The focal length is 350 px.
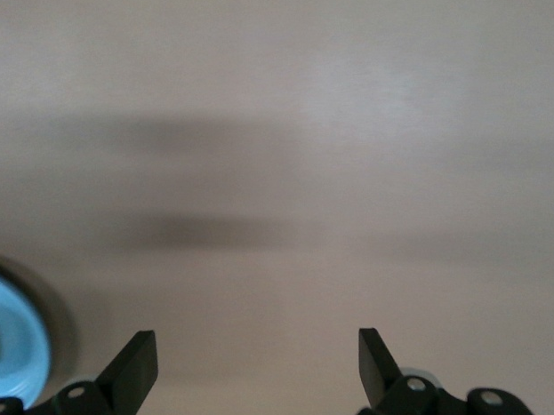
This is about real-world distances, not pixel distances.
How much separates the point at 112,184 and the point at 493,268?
389mm

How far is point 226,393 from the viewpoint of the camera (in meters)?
0.384

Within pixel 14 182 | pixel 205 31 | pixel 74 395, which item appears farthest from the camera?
pixel 14 182

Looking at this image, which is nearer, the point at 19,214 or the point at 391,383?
the point at 391,383

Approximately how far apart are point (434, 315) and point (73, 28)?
438 millimetres

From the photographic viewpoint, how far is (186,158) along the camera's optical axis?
1.046 ft

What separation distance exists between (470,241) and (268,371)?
0.835ft

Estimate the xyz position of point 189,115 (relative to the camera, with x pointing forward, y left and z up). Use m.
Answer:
(0.309, 0.078, 0.082)

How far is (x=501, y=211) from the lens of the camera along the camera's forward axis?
33.5cm

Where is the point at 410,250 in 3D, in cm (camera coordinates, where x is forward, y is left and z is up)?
(34.4, -13.4, -4.3)

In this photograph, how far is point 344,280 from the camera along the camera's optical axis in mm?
351

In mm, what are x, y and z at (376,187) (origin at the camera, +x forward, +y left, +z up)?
(328, -95, 20)

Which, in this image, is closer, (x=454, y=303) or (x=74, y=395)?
(x=74, y=395)

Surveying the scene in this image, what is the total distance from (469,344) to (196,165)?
1.140ft

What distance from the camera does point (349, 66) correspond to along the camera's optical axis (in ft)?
0.984

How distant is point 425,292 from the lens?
356 millimetres

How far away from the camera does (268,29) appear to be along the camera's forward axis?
292 millimetres

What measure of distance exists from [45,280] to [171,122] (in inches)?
8.19

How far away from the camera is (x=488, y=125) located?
0.314 m

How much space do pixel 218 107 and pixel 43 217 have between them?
0.201 m

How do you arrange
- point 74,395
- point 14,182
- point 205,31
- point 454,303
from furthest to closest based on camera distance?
point 454,303
point 14,182
point 205,31
point 74,395

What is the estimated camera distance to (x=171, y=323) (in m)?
0.361

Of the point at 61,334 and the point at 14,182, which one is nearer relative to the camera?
the point at 14,182
